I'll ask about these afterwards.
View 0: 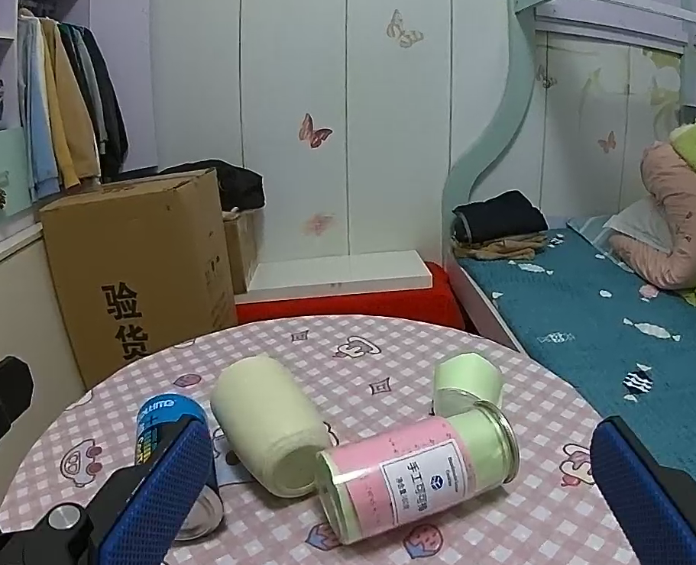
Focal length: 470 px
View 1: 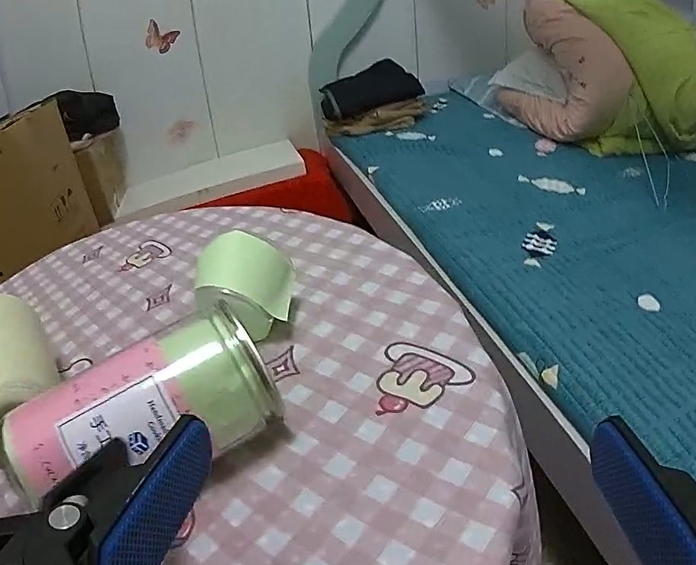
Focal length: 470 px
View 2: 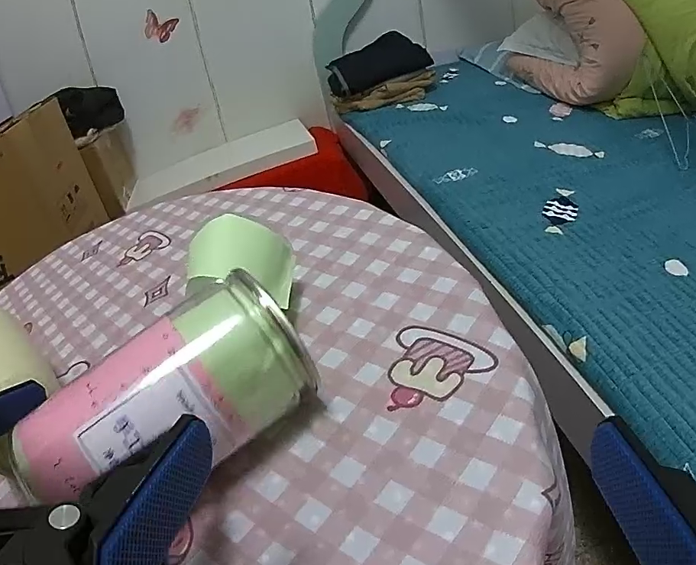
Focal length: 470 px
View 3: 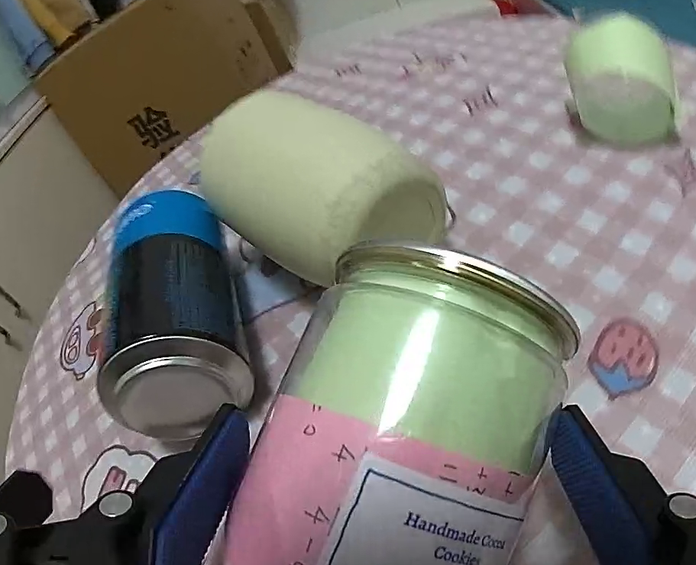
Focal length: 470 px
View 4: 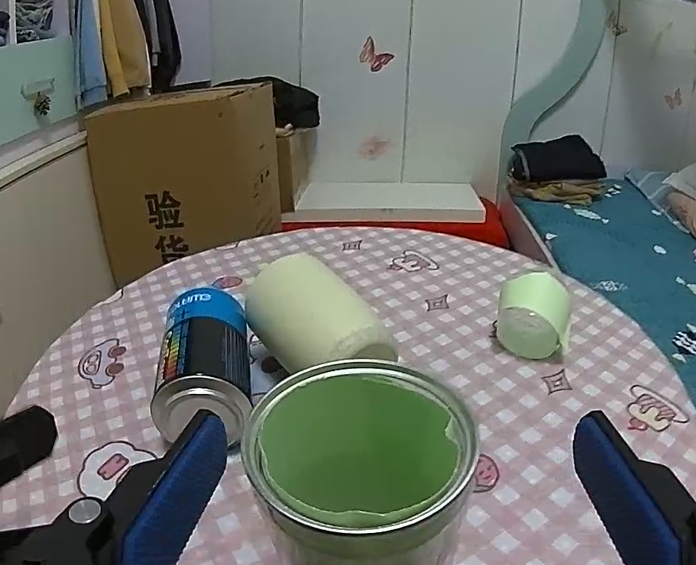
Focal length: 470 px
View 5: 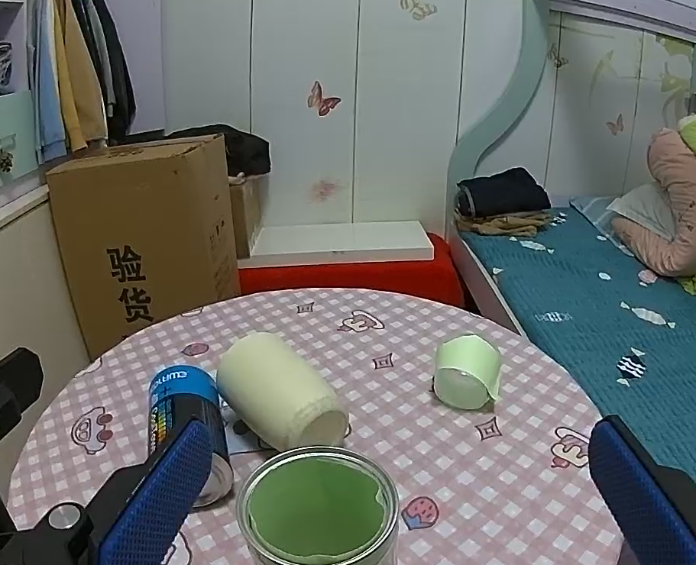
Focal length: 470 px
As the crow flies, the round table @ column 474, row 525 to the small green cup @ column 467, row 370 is 14 cm.
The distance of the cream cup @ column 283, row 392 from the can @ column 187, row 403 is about 8 cm.
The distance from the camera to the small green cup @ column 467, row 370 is 40 cm.
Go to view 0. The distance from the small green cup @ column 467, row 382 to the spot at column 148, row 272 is 95 cm.
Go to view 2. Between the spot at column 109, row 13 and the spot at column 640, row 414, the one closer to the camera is the spot at column 640, row 414.
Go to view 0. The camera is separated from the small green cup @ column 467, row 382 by 38 cm.
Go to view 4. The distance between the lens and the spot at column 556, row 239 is 122 cm.
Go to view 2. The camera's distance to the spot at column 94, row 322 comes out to 33 cm.
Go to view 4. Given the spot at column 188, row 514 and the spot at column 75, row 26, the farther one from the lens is the spot at column 75, row 26.
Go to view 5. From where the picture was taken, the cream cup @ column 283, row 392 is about 35 cm away.
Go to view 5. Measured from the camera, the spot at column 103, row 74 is 131 cm away.
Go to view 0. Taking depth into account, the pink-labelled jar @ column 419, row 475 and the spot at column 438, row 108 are 163 cm apart.
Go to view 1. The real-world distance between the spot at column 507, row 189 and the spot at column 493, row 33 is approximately 102 cm.
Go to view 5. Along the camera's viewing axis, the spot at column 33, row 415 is 97 cm out.
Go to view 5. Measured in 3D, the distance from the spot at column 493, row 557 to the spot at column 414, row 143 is 165 cm.
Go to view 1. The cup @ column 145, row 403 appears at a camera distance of 18 cm.
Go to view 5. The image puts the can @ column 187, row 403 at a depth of 35 cm.
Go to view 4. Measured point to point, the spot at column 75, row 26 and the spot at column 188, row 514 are 141 cm apart.
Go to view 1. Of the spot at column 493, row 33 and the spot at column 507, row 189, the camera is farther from the spot at column 493, row 33.
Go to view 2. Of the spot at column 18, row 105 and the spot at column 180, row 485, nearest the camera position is the spot at column 180, row 485.
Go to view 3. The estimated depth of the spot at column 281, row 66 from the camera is 128 cm.
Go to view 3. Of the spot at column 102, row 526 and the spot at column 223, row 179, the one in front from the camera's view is the spot at column 102, row 526.
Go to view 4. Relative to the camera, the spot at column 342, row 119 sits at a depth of 169 cm.
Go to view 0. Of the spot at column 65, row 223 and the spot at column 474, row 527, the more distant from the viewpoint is the spot at column 65, row 223.
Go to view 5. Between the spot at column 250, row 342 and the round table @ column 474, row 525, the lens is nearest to the round table @ column 474, row 525.
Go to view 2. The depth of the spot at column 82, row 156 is 118 cm.
